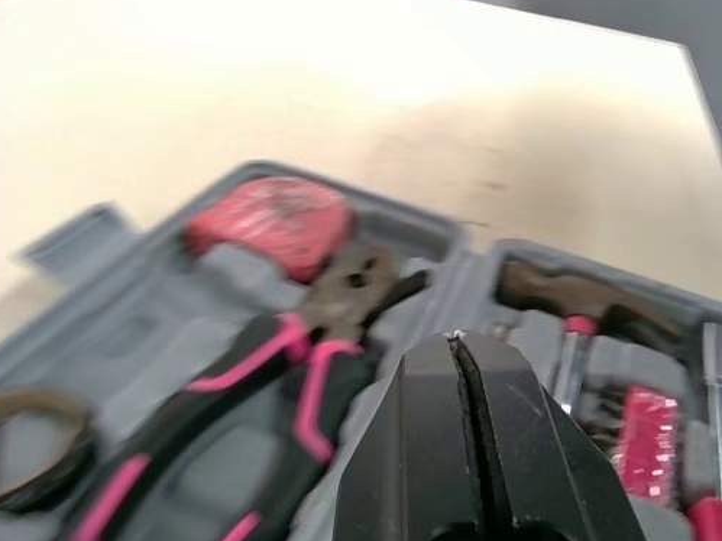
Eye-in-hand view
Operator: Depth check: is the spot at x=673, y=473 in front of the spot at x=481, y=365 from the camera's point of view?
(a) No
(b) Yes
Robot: a
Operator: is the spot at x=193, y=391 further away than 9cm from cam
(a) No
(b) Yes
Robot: b
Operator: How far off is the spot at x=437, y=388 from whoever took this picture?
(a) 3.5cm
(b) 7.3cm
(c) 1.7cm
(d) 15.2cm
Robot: b
